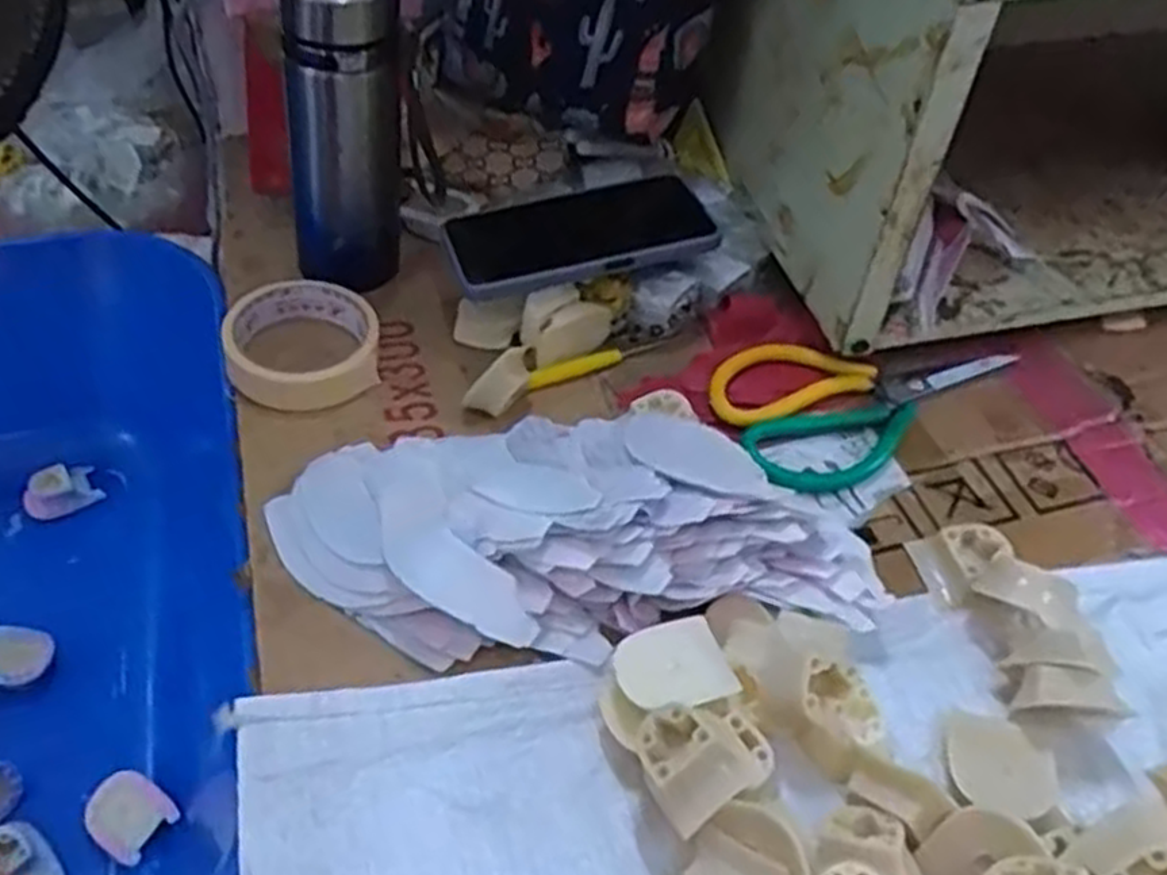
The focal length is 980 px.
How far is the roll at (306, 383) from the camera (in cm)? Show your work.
Endpoints: (222, 343), (378, 343)
Real size ≈ 9.7 cm
Size in the image = 378 - 222 = 156 px
Distance from the camera = focal length × real size / size in the image = 980 × 9.7 / 156 = 60.9 cm
